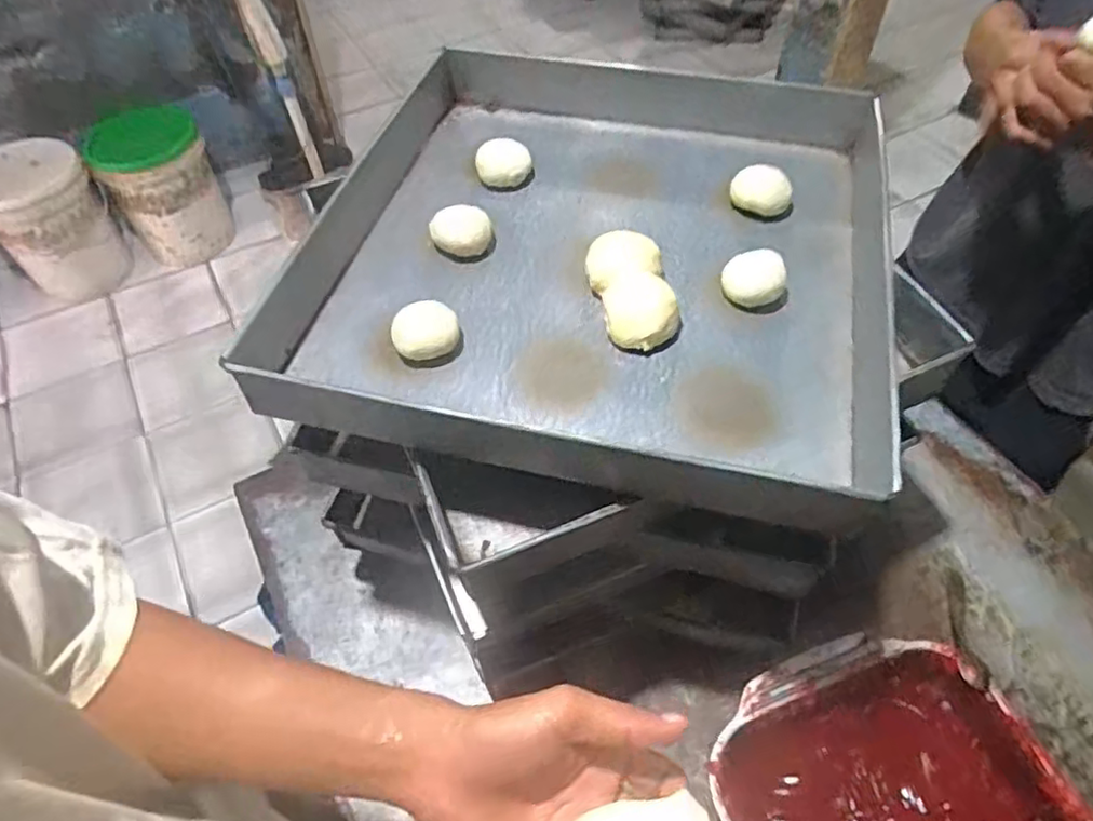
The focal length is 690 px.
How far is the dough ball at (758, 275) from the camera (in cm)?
57.5
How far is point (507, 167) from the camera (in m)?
0.665
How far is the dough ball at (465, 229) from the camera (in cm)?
62.0
